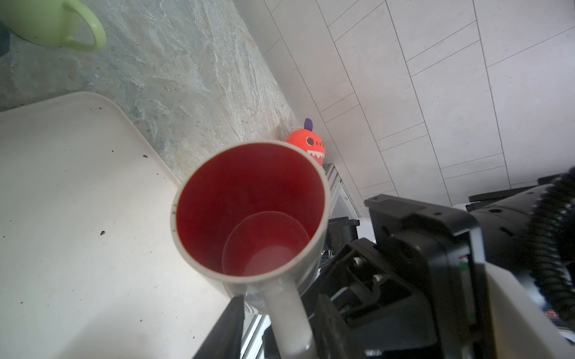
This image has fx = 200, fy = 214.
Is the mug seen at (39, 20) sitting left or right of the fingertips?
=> Left
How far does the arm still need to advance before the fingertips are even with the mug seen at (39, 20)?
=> About 21.4 cm
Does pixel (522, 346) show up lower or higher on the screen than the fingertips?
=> Lower
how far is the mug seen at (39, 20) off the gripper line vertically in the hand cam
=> 14.6 cm up
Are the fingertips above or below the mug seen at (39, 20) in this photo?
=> Below
